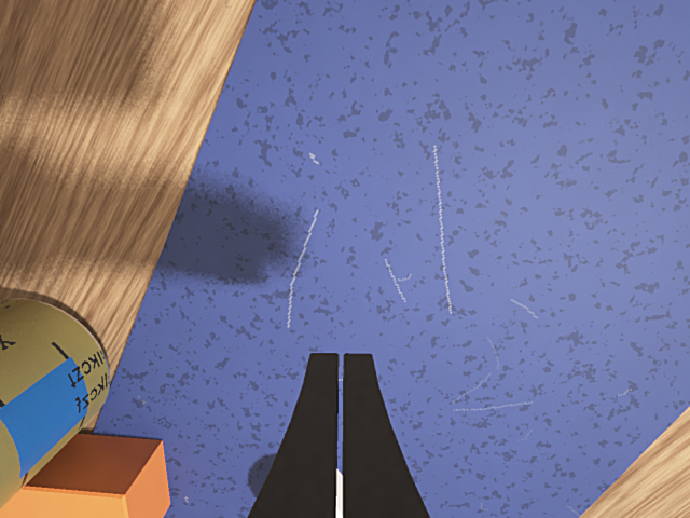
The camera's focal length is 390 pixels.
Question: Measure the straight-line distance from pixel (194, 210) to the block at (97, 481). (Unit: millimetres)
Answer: 123

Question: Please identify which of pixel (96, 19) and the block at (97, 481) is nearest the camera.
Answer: pixel (96, 19)

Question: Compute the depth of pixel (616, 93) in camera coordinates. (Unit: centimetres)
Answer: 13.2

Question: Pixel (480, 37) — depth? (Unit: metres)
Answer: 0.129

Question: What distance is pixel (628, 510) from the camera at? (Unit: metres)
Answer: 0.187

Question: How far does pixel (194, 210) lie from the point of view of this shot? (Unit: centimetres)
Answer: 15.4

